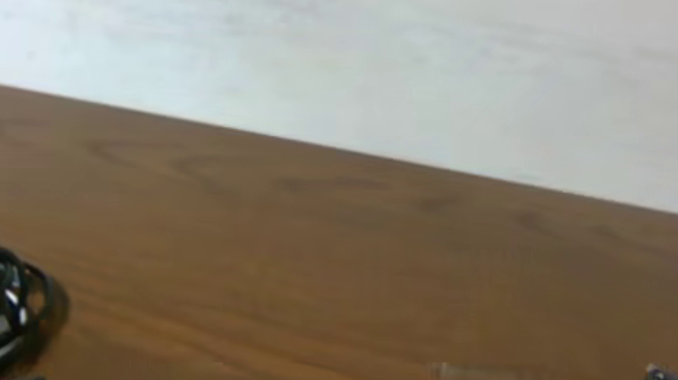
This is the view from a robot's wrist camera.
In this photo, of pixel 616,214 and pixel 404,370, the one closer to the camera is pixel 404,370.
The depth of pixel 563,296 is 436 mm.
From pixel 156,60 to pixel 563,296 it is 474 mm.
